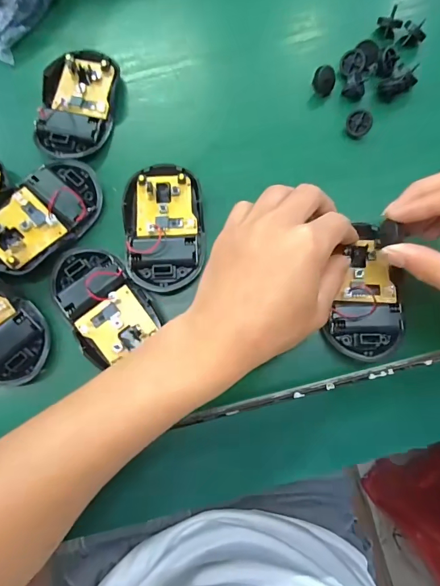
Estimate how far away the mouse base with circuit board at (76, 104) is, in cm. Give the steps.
Edges: (76, 51), (76, 159)
Real span: about 8.7 cm
Span in the image = 159 - 51 = 108 px
Focal length: about 380 px
Depth = focal length * real span / span in the image = 380 * 8.7 / 108 = 30.6 cm
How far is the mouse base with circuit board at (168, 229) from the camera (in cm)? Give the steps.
Edges: (159, 164), (169, 293)
Real span: about 9.4 cm
Span in the image = sqrt((169 - 159)^2 + (293 - 164)^2) = 129 px
Depth = focal length * real span / span in the image = 380 * 9.4 / 129 = 27.7 cm
